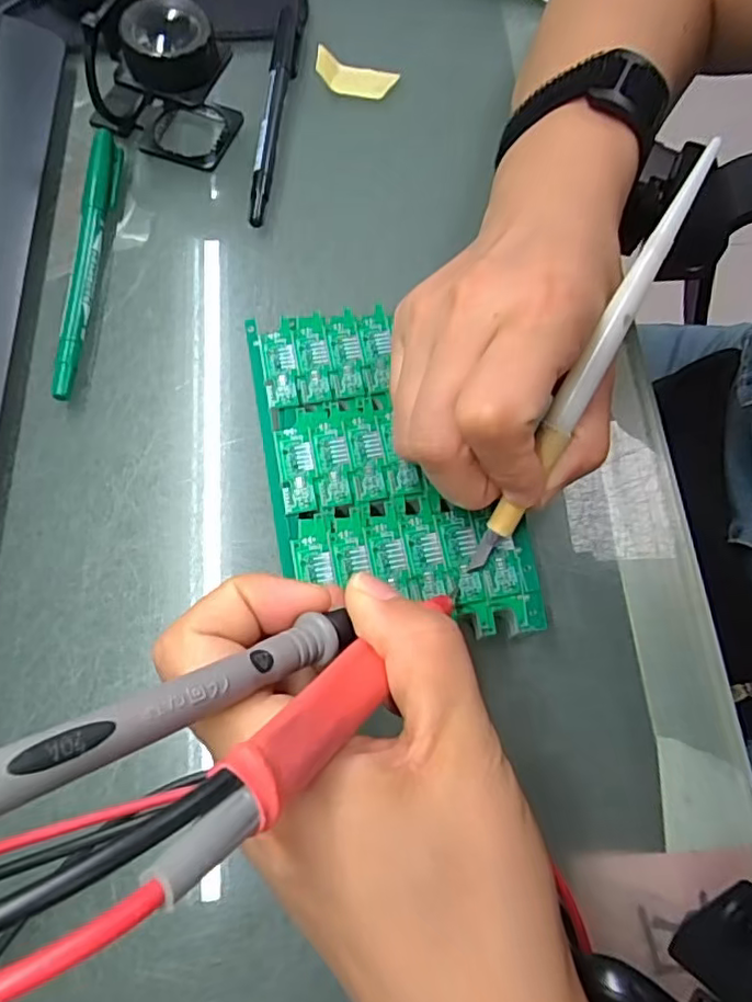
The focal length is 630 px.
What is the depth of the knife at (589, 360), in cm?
20.5
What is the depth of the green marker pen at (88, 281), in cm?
28.2
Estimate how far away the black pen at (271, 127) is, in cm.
31.6
